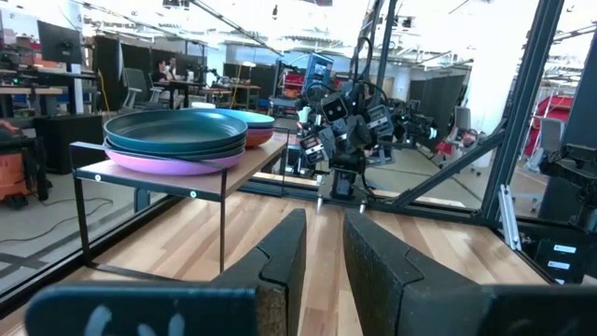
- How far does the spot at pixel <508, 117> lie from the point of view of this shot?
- 26.1 in
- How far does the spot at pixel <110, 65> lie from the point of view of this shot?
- 178.7 in
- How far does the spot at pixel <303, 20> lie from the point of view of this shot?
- 168.2 in
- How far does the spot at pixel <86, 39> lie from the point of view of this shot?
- 167.8 in
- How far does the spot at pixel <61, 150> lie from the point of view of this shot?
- 120.9 in
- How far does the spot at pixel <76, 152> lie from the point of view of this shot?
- 14.8 in
